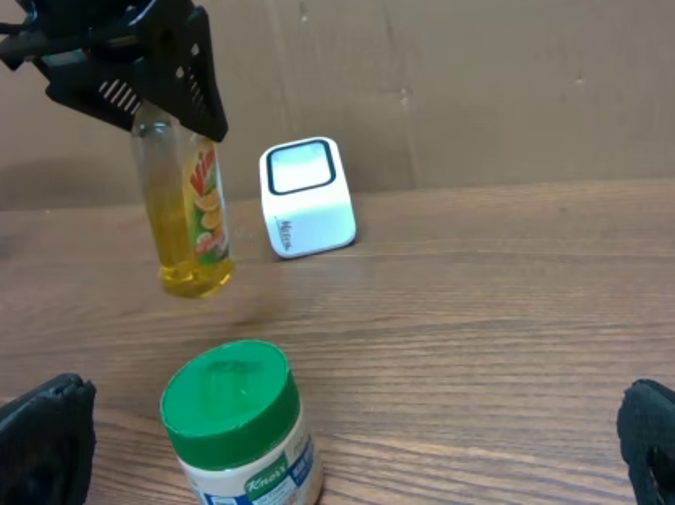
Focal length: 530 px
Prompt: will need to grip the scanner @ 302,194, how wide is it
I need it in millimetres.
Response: About 90 mm

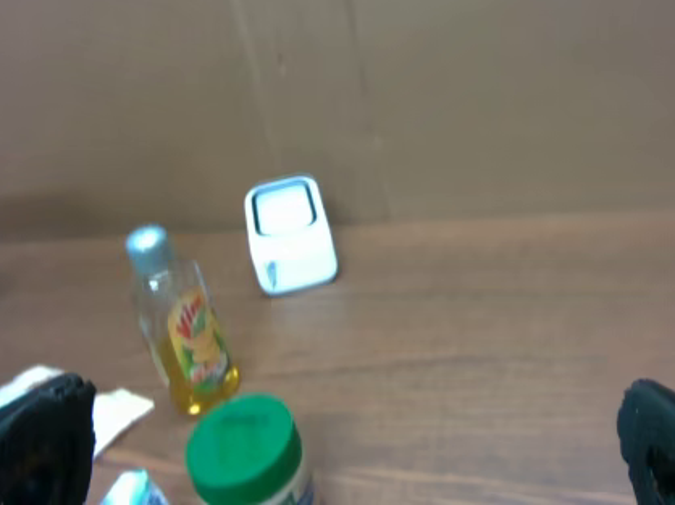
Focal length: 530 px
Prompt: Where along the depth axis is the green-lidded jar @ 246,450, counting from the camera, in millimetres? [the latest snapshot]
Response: About 301 mm

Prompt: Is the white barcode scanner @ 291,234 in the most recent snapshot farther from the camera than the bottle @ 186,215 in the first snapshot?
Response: Yep

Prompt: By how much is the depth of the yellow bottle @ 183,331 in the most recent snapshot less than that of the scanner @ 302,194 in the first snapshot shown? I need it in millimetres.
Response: 121 mm

